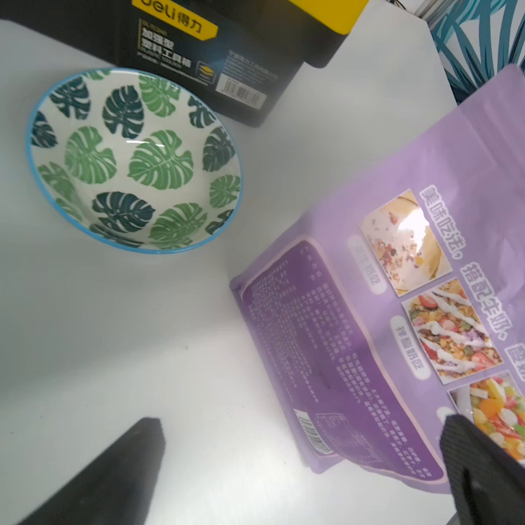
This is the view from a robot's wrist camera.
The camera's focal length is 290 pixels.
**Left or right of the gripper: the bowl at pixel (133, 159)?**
left

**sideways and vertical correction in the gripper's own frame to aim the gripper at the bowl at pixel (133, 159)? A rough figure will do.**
You'd move 5 inches to the left and 2 inches up.

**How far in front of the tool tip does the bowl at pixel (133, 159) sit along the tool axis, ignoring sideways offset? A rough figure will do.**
7 inches in the pointing direction.

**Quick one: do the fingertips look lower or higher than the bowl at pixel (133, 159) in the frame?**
In the frame, the fingertips appear lower than the bowl at pixel (133, 159).

